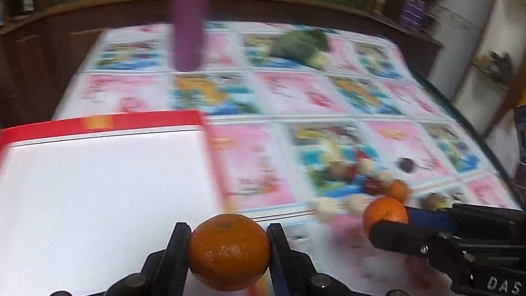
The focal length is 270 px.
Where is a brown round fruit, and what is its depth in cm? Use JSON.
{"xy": [227, 247], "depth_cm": 10.3}
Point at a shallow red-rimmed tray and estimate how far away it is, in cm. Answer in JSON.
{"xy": [71, 203], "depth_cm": 21.7}
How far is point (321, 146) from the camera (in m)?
0.32
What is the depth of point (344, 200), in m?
0.26
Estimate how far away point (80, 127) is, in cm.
26.8
